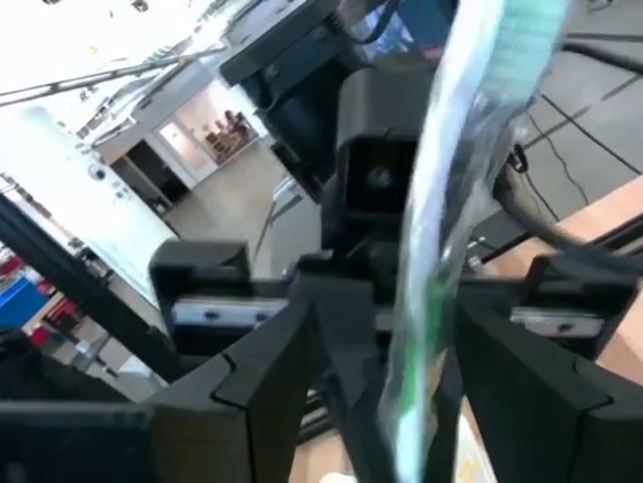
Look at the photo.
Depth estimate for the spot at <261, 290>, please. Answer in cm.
18.0 cm, roughly.
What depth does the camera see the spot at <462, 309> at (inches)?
Close to 3.9 in.
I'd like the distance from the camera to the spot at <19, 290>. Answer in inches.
Around 129.6 in.
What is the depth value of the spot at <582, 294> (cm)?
Approximately 16.7 cm.
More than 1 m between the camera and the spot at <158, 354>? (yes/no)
No.
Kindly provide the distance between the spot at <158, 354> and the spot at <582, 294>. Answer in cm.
It comes to 55.9 cm.
